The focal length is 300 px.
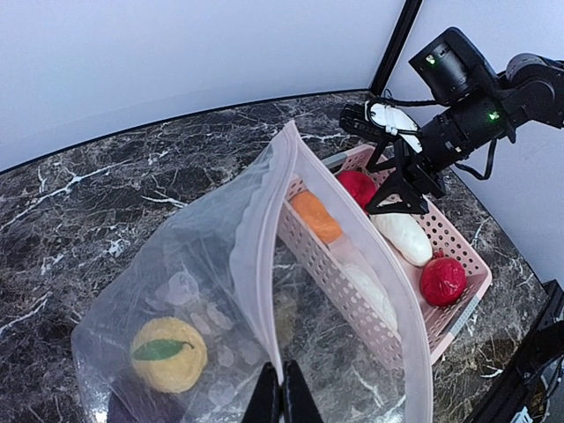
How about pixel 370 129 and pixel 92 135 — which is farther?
pixel 92 135

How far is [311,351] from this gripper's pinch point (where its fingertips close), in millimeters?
283

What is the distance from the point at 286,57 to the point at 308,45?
60 millimetres

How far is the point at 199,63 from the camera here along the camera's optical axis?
0.522 meters

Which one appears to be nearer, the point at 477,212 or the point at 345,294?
the point at 345,294

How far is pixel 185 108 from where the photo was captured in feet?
1.915

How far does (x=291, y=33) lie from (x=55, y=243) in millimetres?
588

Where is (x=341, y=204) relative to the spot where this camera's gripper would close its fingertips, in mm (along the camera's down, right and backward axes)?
(-57, 27, -41)

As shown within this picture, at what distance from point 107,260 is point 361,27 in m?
0.730

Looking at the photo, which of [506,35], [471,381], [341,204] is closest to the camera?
[341,204]

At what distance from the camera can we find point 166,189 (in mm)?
455

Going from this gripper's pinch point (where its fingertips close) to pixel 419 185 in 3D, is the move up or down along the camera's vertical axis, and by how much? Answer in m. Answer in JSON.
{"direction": "up", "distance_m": 0.085}

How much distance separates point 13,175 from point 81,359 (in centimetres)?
37.7

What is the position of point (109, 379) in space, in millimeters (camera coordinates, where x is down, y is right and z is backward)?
(170, -168, -245)

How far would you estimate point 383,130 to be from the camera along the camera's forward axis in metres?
0.308

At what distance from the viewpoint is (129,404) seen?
0.755 feet

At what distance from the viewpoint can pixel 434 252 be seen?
419mm

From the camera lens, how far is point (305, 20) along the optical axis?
0.550 m

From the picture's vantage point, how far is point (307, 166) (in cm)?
14.4

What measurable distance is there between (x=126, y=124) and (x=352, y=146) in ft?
1.518

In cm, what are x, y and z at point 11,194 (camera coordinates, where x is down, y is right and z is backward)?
(-3.2, -45.9, -38.9)

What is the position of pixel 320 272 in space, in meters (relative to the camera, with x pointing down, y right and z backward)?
(0.076, 0.058, -0.375)

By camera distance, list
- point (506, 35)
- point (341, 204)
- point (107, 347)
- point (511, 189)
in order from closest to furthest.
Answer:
point (341, 204)
point (107, 347)
point (506, 35)
point (511, 189)

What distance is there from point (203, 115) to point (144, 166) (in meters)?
0.178

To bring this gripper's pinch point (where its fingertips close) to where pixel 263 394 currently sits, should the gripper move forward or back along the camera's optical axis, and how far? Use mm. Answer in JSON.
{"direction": "back", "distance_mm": 22}

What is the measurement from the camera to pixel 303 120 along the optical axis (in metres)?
0.627

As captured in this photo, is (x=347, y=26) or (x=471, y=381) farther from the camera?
(x=347, y=26)
